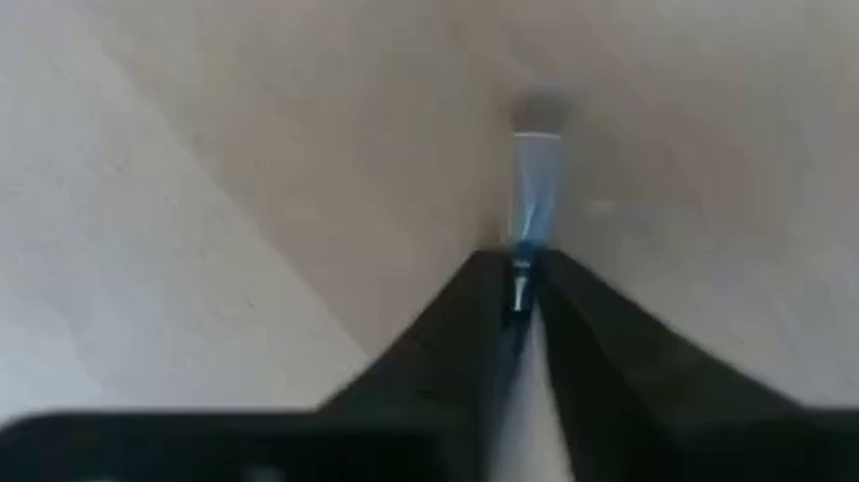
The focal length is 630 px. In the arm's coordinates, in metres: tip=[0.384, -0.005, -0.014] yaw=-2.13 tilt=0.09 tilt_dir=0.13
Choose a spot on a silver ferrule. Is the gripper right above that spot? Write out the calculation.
Silver ferrule: pixel (530, 217)
Spot straight below the gripper: (525, 289)
Gap right in the image ≈ -0.001 m
Gap up in the image ≈ 0.021 m
Image right, in the arm's axes = (cos(yaw), sin(yaw)) = (cos(-2.13), sin(-2.13)) = (-0.531, -0.848)
Image up, in the arm's axes = (-sin(yaw), cos(yaw)) = (0.848, -0.531)
Move = gap right * image right + gap up * image up = -0.001 * (-0.531, -0.848) + 0.021 * (0.848, -0.531) = (0.018, -0.010) m
Target = tip + move = (0.384, -0.005) + (0.018, -0.010) = (0.402, -0.015) m
Length of the move = sqrt(0.018^2 + (-0.010)^2) = 0.021 m
Lined up (within 0.02 m)? 0.021 >= 0.02, so no
